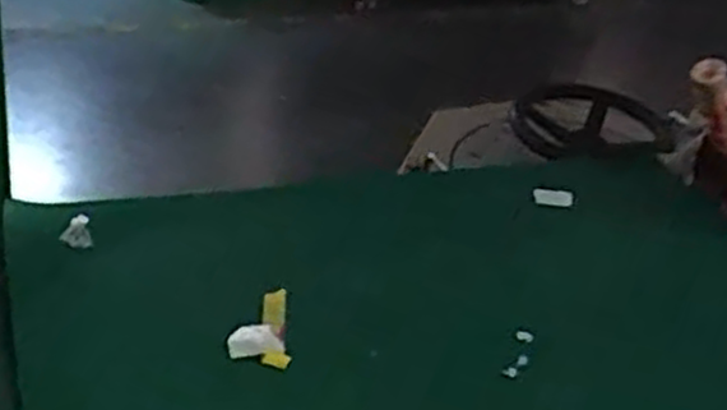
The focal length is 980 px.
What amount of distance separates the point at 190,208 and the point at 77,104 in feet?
6.308

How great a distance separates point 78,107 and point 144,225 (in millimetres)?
1917

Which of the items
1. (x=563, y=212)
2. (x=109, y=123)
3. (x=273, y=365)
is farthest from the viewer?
(x=109, y=123)

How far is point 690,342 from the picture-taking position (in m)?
0.472

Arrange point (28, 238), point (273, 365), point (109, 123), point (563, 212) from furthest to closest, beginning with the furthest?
1. point (109, 123)
2. point (563, 212)
3. point (28, 238)
4. point (273, 365)

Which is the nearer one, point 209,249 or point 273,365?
point 273,365

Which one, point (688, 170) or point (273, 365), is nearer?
point (273, 365)

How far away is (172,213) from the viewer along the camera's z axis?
0.499 metres

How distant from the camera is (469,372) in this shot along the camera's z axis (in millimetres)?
433

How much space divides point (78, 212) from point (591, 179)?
0.293 m

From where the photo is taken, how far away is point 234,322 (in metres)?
0.446

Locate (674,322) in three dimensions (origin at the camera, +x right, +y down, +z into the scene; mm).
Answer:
(153, 58, 483)

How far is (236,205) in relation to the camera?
0.509 meters

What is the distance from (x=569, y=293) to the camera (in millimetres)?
481

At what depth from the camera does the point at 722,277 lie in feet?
1.667

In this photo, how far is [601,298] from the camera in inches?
19.02

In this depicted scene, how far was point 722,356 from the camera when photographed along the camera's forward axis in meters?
0.467

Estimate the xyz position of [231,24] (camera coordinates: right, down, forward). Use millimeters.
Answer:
(-337, -459, 2480)

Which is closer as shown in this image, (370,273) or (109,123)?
(370,273)

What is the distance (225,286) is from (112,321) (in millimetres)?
54

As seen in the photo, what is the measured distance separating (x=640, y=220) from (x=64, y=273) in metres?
0.315

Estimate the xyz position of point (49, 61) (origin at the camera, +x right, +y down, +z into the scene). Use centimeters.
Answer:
(-76.7, -34.8, 237.1)

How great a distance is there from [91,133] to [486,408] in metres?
1.997
